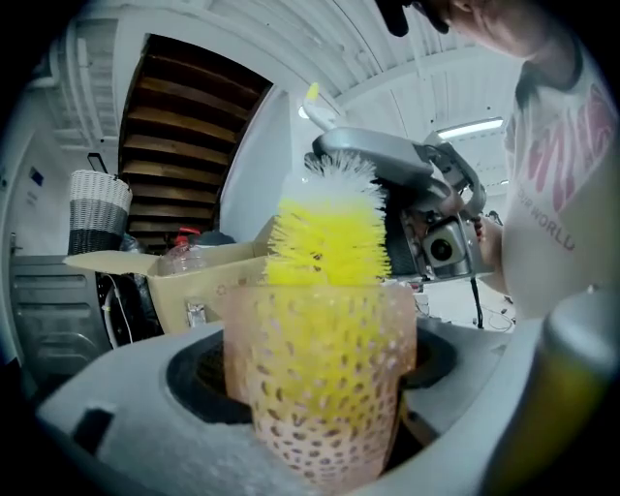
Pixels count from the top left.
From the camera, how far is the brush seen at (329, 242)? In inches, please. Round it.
3 in

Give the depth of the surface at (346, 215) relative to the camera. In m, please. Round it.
0.07 m

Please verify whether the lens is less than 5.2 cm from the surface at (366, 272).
no

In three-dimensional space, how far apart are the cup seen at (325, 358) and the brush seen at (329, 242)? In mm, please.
49 mm

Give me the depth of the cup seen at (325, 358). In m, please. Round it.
0.04 m

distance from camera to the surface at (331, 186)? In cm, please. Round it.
7 cm

